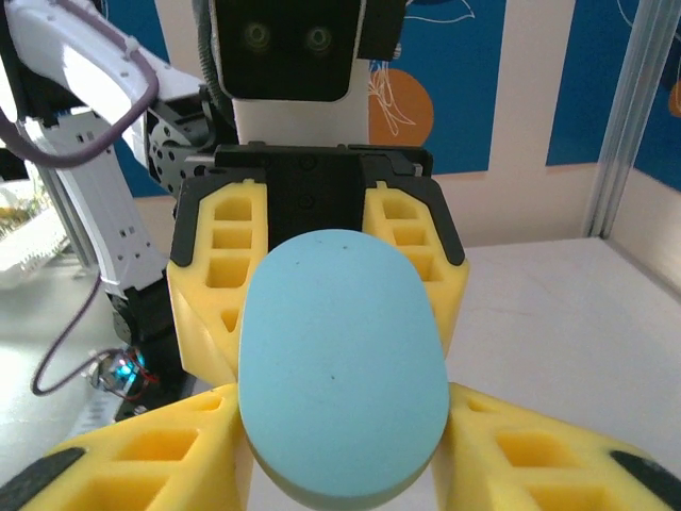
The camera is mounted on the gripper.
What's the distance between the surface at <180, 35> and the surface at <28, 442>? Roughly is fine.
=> Roughly 596 millimeters.
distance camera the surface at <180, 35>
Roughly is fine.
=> Roughly 646 millimeters.
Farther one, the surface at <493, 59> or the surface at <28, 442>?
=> The surface at <493, 59>.
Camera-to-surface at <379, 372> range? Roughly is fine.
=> Roughly 74 millimeters.
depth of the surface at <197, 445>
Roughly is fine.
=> Roughly 65 millimeters.
